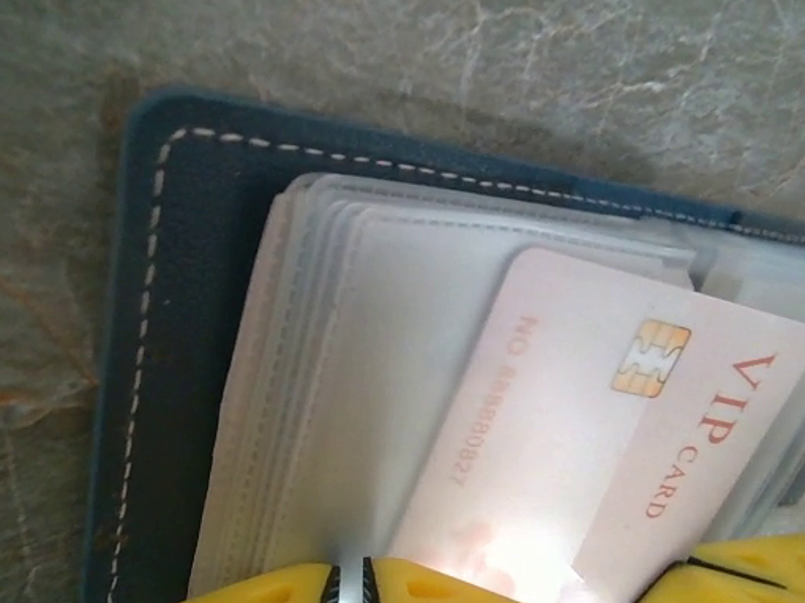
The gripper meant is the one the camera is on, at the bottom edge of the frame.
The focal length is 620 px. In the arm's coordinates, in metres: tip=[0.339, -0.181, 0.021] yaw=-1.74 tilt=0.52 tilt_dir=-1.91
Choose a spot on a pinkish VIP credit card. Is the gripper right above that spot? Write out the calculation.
Pinkish VIP credit card: pixel (599, 434)
Going straight down, the gripper lands at: (343, 582)
Offset right in the picture ≈ 0.040 m
Offset up in the picture ≈ 0.019 m
Picture right, in the arm's axes = (cos(yaw), sin(yaw)) = (cos(-1.74), sin(-1.74)) = (-0.168, -0.986)
Picture up, in the arm's axes = (-sin(yaw), cos(yaw)) = (0.986, -0.168)
Move = offset right × picture right + offset up × picture up = 0.040 × (-0.168, -0.986) + 0.019 × (0.986, -0.168) = (0.012, -0.043) m
Goal = tip + move = (0.339, -0.181) + (0.012, -0.043) = (0.351, -0.224) m
Distance to move = √(0.012² + (-0.043)²) = 0.045 m
Lined up (within 0.02 m)? 0.045 ≥ 0.02, so no
